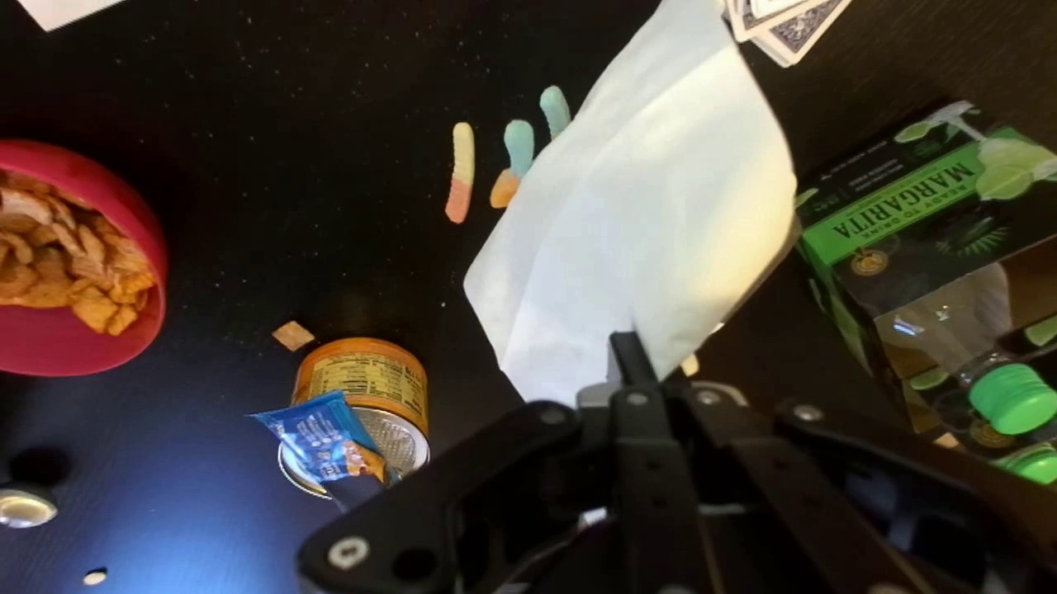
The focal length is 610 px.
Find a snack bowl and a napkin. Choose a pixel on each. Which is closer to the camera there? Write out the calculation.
Snack bowl: at (57, 351), depth ~ 31.2 cm
Napkin: at (644, 207), depth ~ 16.3 cm
Depths: 16.3 < 31.2
Closer to the camera: napkin
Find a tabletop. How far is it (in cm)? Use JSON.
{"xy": [189, 496], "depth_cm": 45.5}
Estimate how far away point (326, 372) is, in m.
0.36
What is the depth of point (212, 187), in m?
0.31
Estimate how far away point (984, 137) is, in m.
0.30
